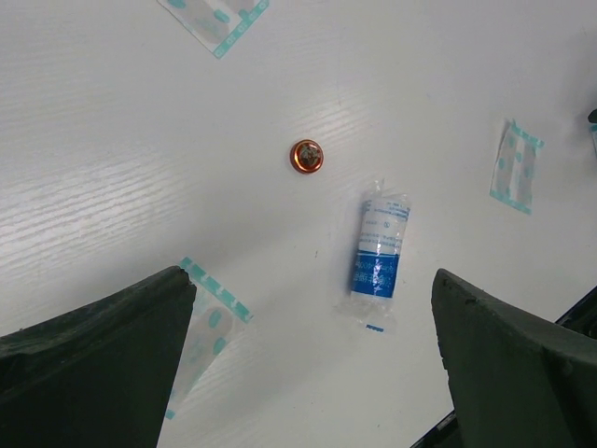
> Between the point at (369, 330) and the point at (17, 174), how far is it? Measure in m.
Roughly 0.269 meters.
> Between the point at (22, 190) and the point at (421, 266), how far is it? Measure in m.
Roughly 0.302 meters.
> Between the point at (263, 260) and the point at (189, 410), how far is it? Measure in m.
Roughly 0.112 meters.
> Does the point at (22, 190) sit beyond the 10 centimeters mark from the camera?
Yes
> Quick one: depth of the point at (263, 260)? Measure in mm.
Roughly 301 millimeters.
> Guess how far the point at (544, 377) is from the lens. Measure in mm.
68 millimeters, roughly.
